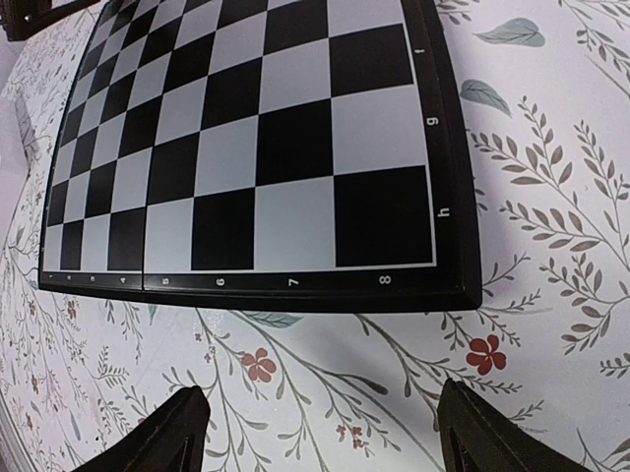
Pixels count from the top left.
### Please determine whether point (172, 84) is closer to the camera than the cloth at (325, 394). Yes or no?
No.

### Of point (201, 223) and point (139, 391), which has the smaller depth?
point (201, 223)

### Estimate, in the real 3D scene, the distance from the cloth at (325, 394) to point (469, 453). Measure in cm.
6

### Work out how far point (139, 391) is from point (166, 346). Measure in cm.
4

